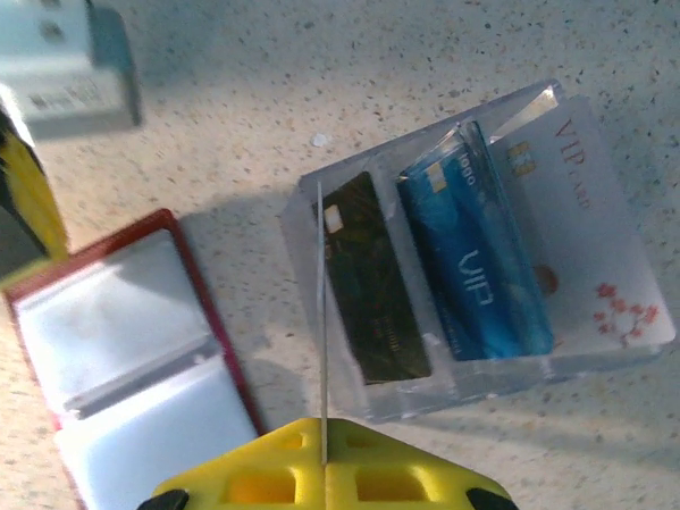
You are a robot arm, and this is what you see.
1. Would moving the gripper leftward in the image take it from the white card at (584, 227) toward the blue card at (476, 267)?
yes
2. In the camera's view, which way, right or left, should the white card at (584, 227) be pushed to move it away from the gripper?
right
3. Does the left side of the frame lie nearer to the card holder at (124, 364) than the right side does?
yes
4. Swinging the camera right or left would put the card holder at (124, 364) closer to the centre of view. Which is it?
left
